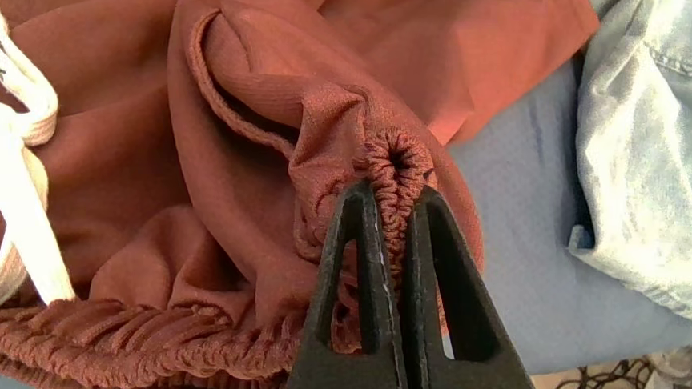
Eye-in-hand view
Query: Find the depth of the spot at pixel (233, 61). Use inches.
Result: 7.0 inches
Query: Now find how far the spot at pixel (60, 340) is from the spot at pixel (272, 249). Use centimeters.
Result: 6.6 centimeters
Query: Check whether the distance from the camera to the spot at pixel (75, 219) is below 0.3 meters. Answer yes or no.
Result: yes
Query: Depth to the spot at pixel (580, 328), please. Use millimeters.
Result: 407 millimeters
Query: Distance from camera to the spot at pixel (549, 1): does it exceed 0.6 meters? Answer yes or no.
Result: no
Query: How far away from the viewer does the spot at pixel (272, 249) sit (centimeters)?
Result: 16.3 centimeters
